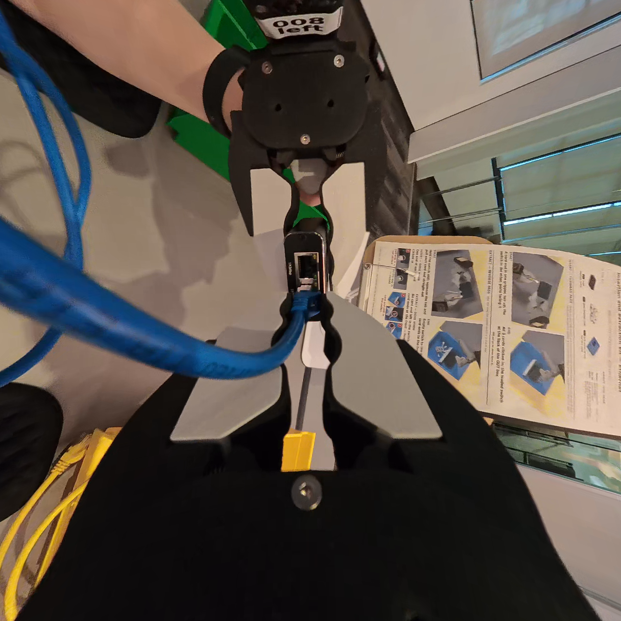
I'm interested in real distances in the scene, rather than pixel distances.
<question>Please give distance of the spot at (548, 473) from the spot at (407, 204). No need to be exact.</question>
<answer>339 cm</answer>
<question>Which of these two is further from the camera: the spot at (407, 204), the spot at (88, 555)?</question>
<answer>the spot at (407, 204)</answer>
<question>Estimate the distance between the camera and the spot at (392, 331). No need to be exact.</question>
<answer>47 cm</answer>
